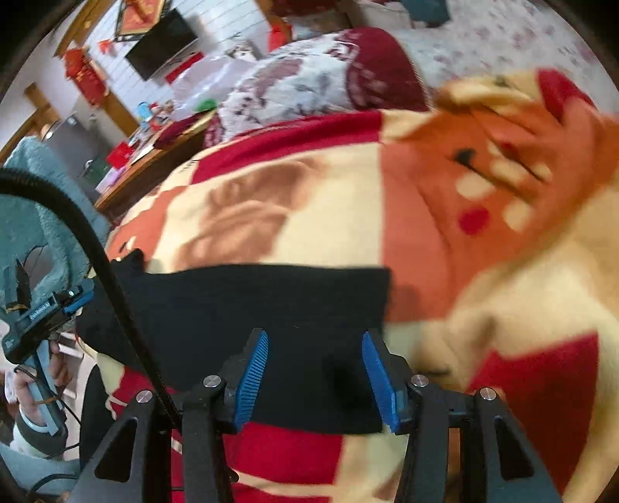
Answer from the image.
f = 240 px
Input: Compute the depth of the pants at column 247, row 298 in camera coordinates.
Output: 7.4 inches.
Input: Compute the depth of the surface at column 367, row 387 in camera coordinates.
Output: 5.3 inches.
Input: Compute the depth of the surface at column 261, row 276 in camera coordinates.
Output: 7.6 inches.
Input: Compute the depth of the surface at column 461, row 167 in camera coordinates.
Output: 7.3 inches.
Input: Compute the depth of the surface at column 292, row 362 in camera coordinates.
Output: 6.1 inches.
Input: Compute the depth of the surface at column 364, row 156 in camera coordinates.
Output: 9.5 inches.
